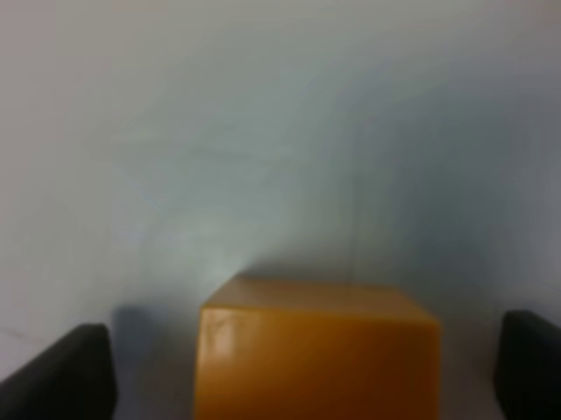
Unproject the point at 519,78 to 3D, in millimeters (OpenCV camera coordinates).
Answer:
(55, -31, 125)

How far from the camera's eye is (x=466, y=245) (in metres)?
0.13

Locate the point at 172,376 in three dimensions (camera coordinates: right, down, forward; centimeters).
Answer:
(-2.6, 4.0, 12.8)

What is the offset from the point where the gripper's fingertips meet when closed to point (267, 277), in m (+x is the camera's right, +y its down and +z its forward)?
(-0.006, -0.014, 0.008)

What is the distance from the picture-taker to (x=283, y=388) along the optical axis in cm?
9.0

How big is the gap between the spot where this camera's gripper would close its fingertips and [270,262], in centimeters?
2.0

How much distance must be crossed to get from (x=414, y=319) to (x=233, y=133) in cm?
6.4

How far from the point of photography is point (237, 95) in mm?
129

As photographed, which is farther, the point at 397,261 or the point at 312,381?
the point at 397,261

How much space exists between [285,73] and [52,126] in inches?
2.30

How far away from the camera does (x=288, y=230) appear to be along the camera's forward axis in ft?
0.42

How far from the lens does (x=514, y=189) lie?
125 millimetres

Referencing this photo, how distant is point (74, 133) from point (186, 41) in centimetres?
3.5

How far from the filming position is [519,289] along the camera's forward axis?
0.408ft

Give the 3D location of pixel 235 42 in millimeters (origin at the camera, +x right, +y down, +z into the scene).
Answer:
(-11, -41, 130)

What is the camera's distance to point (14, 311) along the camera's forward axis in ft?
0.43

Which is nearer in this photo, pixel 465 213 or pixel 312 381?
pixel 312 381

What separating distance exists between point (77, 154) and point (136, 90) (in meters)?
0.02

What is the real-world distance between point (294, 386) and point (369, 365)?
1.3 cm

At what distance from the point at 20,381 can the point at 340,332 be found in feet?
0.18

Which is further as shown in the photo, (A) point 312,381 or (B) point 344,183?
(B) point 344,183

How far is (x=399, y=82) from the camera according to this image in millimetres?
127

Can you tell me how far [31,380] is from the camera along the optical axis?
0.09 meters

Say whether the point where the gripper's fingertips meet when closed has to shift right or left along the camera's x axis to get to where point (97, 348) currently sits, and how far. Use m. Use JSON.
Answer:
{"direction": "left", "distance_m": 0.040}
